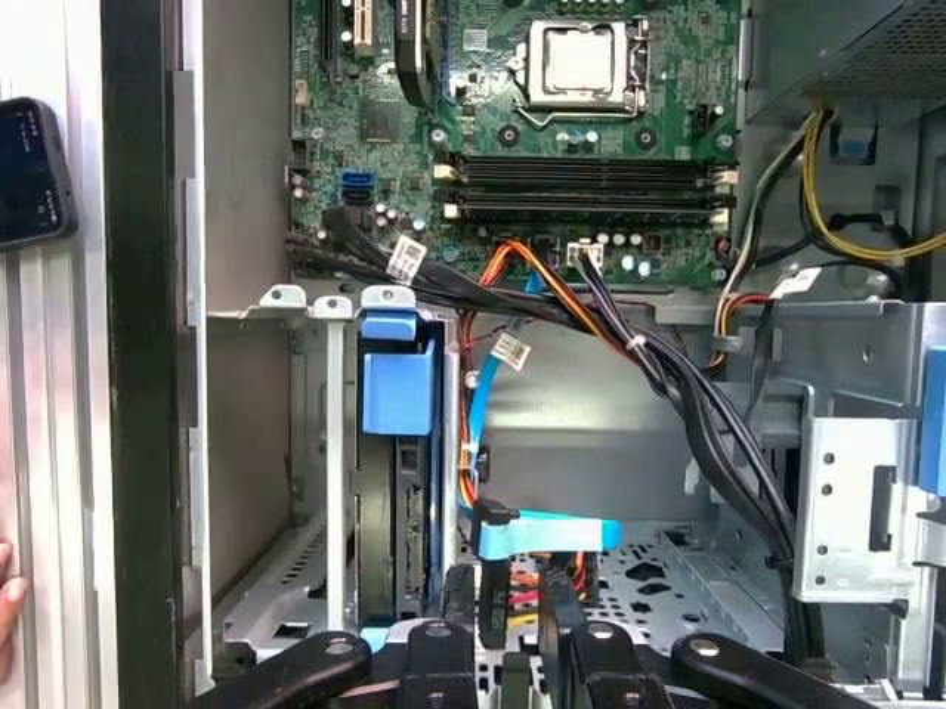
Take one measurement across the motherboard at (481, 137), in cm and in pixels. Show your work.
True size ≈ 24.2 cm
Opposite edges: (292, 133), (733, 144)
Size in the image = sqrt((733 - 292)^2 + (144 - 133)^2) = 441 px
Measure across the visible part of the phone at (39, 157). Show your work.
True size ≈ 7.7 cm
Opposite edges: (39, 101), (39, 240)
Size in the image = 240 - 101 = 139 px
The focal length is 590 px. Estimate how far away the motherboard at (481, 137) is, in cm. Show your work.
Distance = focal length * true size / size in the image = 590 * 24.2 / 441 = 32.4 cm
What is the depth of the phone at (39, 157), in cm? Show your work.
Distance = focal length * true size / size in the image = 590 * 7.7 / 139 = 32.7 cm
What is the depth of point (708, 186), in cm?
31.1
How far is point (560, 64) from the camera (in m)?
0.313
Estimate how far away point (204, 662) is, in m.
0.187
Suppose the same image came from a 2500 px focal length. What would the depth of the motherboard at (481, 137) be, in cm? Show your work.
Distance = focal length * true size / size in the image = 2500 * 24.2 / 441 = 137.2 cm
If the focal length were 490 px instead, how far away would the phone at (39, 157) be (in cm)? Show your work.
Distance = focal length * true size / size in the image = 490 * 7.7 / 139 = 27.1 cm
